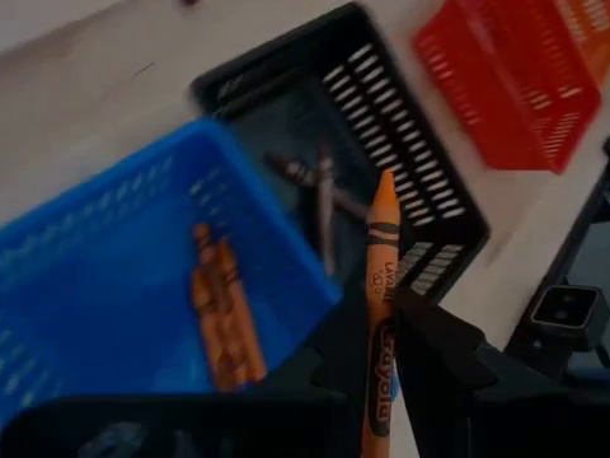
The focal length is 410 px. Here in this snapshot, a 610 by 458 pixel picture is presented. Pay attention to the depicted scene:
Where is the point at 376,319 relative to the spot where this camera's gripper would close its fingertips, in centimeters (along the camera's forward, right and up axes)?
(-1.2, -0.4, -0.1)

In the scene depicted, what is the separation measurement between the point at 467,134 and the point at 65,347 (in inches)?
11.97

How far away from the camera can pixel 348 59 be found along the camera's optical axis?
0.779 feet

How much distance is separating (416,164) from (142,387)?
190mm

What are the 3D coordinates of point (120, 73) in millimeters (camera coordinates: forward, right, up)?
(213, -91, 77)

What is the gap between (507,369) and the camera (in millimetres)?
60

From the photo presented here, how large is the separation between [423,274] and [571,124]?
0.211 meters

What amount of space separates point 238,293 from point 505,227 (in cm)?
25.3

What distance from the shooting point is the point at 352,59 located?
0.236 meters

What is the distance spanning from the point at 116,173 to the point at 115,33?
0.099 meters

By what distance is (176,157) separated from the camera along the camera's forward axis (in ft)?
0.579

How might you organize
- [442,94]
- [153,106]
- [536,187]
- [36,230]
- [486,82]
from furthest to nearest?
[536,187] → [442,94] → [486,82] → [153,106] → [36,230]

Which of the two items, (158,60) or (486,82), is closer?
(158,60)

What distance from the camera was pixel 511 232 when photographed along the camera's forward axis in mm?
352

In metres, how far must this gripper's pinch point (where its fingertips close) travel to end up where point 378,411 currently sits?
0.027

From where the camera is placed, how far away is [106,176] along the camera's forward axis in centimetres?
15.4

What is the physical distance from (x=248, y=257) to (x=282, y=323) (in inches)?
1.75

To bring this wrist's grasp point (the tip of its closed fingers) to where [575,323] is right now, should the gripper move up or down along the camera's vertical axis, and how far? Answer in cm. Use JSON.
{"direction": "down", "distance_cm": 5.0}

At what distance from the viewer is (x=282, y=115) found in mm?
251

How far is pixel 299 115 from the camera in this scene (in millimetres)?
255

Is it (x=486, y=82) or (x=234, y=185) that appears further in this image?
(x=486, y=82)

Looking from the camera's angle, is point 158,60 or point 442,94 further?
point 442,94

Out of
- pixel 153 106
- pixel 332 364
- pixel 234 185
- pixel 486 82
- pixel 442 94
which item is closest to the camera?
pixel 332 364

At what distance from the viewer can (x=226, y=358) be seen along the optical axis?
0.689 ft

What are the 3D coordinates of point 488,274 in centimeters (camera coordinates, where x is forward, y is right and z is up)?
(33.2, 15.5, -3.8)

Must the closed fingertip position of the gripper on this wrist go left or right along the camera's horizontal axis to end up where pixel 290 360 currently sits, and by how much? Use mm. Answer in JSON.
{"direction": "left", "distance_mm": 24}

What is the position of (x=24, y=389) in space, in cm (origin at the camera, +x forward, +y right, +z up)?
(15.1, -9.6, -5.5)
